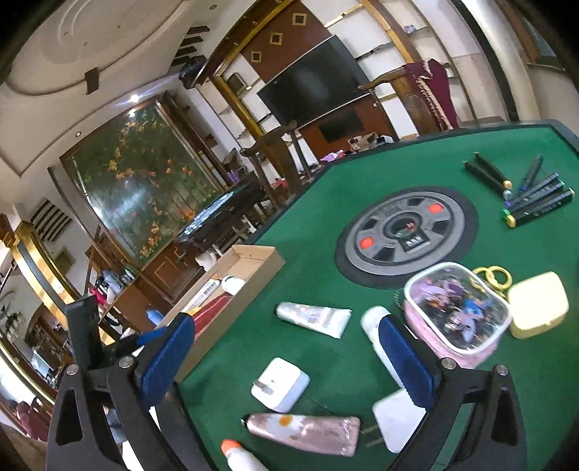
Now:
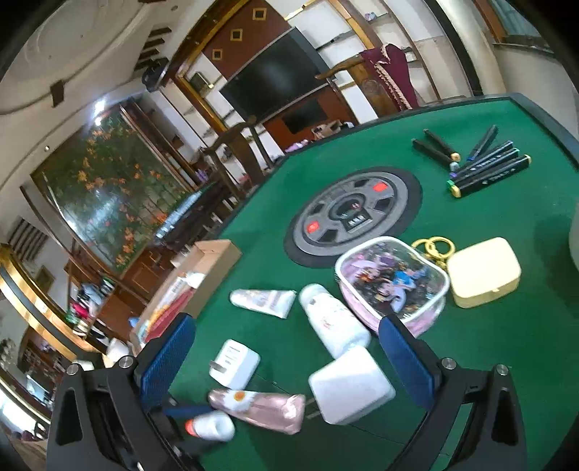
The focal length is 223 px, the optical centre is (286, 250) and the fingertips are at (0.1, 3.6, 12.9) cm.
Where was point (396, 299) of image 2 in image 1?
[467, 329]
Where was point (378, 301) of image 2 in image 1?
[450, 330]
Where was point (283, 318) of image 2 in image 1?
[337, 338]
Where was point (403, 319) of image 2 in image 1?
[472, 348]
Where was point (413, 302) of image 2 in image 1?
[481, 333]
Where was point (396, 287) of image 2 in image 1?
[466, 316]
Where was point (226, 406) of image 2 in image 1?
[269, 432]
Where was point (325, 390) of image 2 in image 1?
[391, 418]
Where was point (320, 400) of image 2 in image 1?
[384, 428]
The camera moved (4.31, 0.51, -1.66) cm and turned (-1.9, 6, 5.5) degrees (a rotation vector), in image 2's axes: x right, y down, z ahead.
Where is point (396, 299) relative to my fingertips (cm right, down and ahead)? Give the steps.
Same point in image 1: (467, 329)
Lens distortion: too large to triangulate
Depth ≈ 14.7 cm
Right of the camera ≈ 8.2 cm
Down from the camera ≈ 3.6 cm
From the fingertips = (right, down, depth) - fingertips = (8.2, 3.6, 14.7) - (0.1, 3.6, 12.9) = (8.1, 0.0, 1.8) cm
Between the fingers? no
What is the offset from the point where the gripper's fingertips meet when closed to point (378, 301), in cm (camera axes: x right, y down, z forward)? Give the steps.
Same point in image 1: (450, 330)
Lens distortion: too large to triangulate
Depth ≈ 15.5 cm
Right of the camera ≈ 7.0 cm
Down from the camera ≈ 3.8 cm
From the fingertips = (right, down, depth) - fingertips = (7.0, 3.8, 15.5) - (0.1, 3.6, 12.9) = (6.9, 0.2, 2.6) cm
Between the fingers? no
